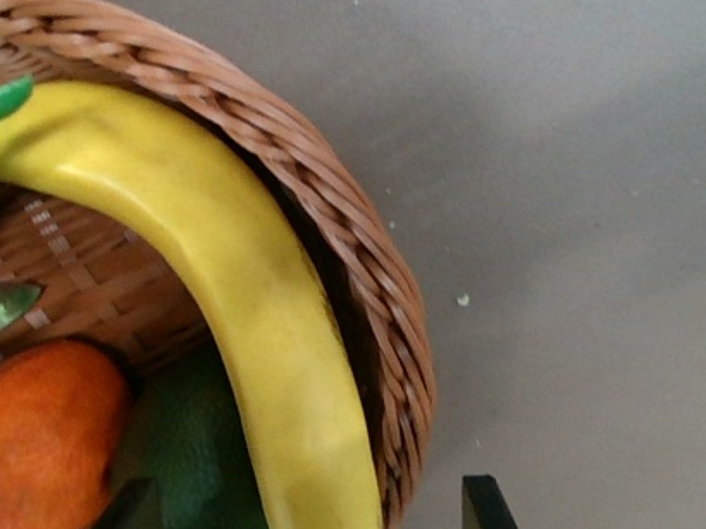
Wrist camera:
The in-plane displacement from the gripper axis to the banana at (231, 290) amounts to 23 millimetres to the left and 48 millimetres up.
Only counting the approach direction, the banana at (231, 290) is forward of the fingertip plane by 29 millimetres.
